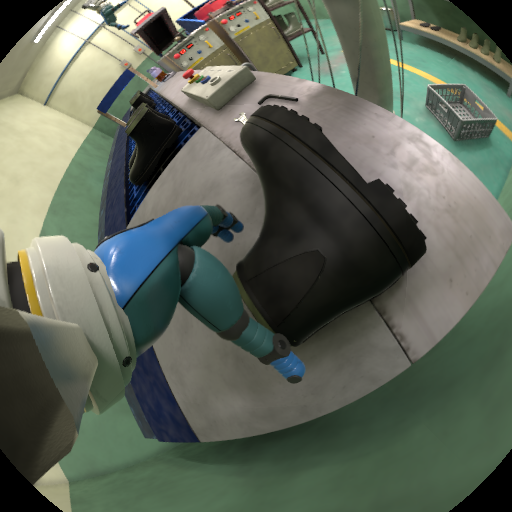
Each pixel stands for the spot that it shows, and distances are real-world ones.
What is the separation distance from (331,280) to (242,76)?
1.798 ft

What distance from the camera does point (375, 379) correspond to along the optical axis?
16.2 centimetres

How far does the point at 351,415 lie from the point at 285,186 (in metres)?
0.502

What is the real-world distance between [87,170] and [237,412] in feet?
7.821

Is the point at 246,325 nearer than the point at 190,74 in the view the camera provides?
Yes

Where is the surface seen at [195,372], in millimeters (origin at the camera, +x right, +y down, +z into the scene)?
(-109, 211, 294)

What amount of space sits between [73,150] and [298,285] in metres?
2.717

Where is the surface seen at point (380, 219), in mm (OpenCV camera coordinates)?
(103, -30, 135)

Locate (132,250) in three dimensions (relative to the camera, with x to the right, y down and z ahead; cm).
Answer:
(-4.4, -0.2, 5.9)

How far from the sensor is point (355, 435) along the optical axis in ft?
0.726

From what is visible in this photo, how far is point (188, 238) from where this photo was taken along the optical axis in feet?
0.305

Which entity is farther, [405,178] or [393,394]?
[393,394]

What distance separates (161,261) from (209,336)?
0.263 m

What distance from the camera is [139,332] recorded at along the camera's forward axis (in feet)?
0.173

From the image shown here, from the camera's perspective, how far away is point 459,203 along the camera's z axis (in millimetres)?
139

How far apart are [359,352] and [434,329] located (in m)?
0.096

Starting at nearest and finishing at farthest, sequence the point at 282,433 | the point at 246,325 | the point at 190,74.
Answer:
the point at 246,325 → the point at 282,433 → the point at 190,74

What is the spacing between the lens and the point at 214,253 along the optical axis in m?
0.316

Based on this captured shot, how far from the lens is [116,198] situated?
2.358 ft

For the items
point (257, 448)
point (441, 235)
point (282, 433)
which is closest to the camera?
point (441, 235)

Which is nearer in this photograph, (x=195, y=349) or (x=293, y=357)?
(x=293, y=357)

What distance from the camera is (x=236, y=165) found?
13.08 inches

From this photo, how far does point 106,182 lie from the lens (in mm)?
1081
